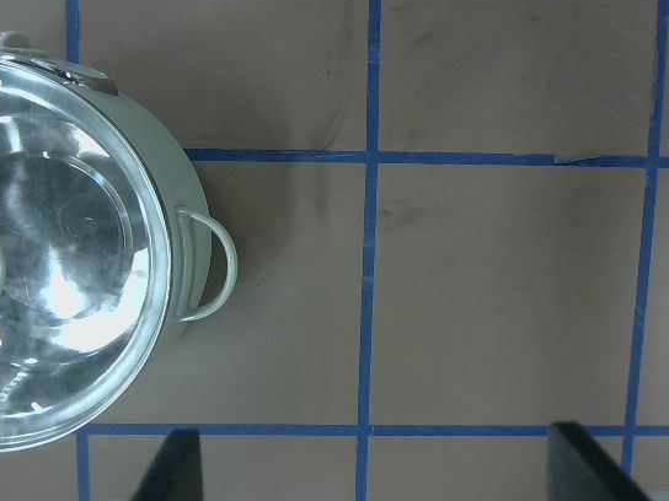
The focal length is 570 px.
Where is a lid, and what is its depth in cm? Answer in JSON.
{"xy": [54, 252], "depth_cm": 40.6}
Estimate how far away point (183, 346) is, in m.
0.487
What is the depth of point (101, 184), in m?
0.407
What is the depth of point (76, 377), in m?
0.373
